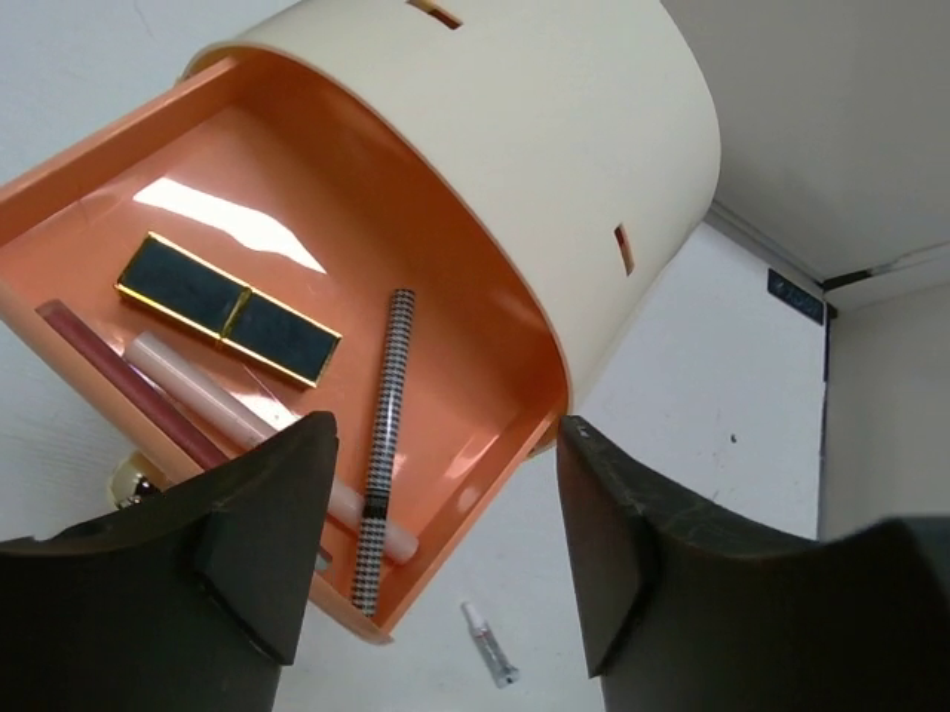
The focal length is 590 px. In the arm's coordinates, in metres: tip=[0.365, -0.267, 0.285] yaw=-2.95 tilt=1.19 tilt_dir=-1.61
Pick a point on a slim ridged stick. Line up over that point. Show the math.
Slim ridged stick: pixel (404, 297)
Spot straight below the gripper: (247, 473)
Offset right in the picture ≈ 0.025 m
Offset up in the picture ≈ 0.067 m
Picture right, in the arm's axes = (cos(yaw), sin(yaw)) = (cos(-2.95), sin(-2.95)) = (-0.982, -0.190)
Picture up, in the arm's axes = (-sin(yaw), cos(yaw)) = (0.190, -0.982)
Move = offset right * picture right + offset up * picture up = 0.025 * (-0.982, -0.190) + 0.067 * (0.190, -0.982) = (-0.012, -0.071) m
Goal = tip + move = (0.365, -0.267) + (-0.012, -0.071) = (0.353, -0.338) m
Distance to move = sqrt((-0.012)^2 + (-0.071)^2) = 0.072 m
Already lined up (within 0.02 m)? 0.072 >= 0.02, so no
